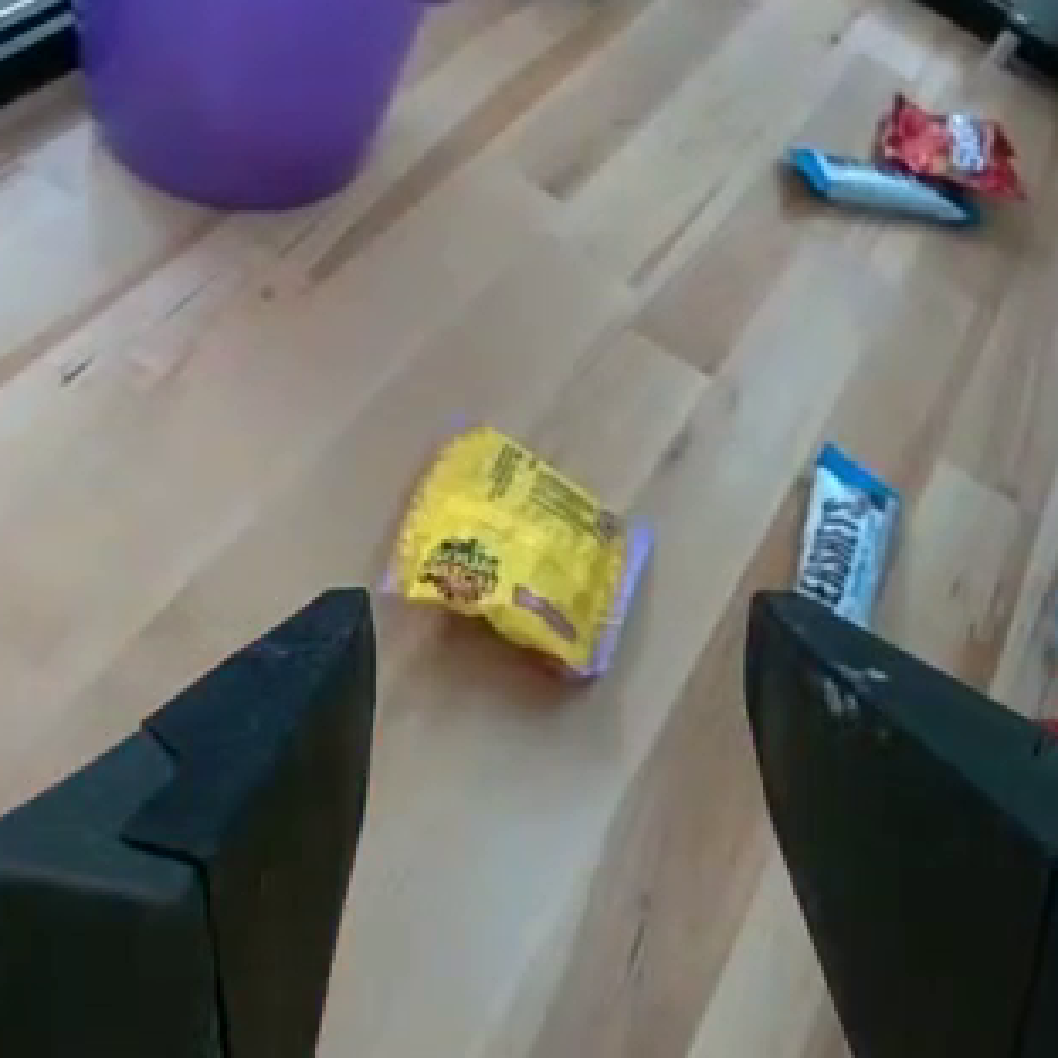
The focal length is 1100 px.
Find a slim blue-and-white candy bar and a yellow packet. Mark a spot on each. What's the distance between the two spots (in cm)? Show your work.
Slim blue-and-white candy bar: pixel (852, 510), depth ≈ 37.1 cm
Yellow packet: pixel (520, 554), depth ≈ 32.1 cm
Offset in the image plane ≈ 11.5 cm
Depth offset = 37.1 − 32.1 = 5.0 cm
Distance = √(offset in the image plane² + depth offset²) = √(11.5² + 5.0²) = 12.5 cm
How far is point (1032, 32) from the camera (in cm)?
61.8
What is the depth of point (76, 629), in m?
0.297
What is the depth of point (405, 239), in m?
0.420
